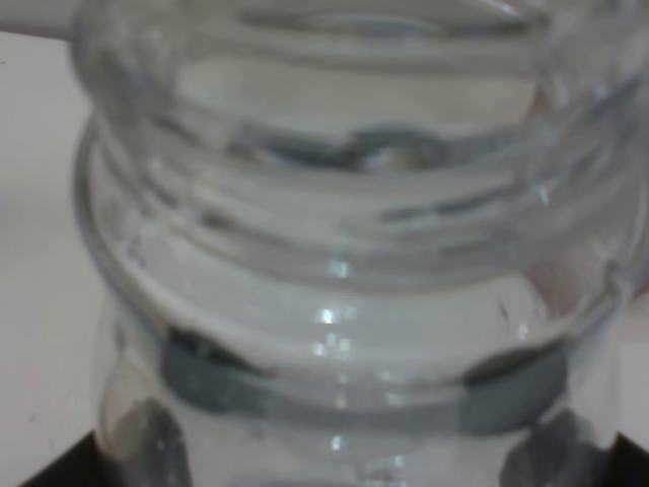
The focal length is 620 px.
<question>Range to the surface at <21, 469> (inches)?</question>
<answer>Approximately 10in.</answer>
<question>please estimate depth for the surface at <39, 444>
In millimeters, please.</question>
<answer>The depth is 272mm.</answer>
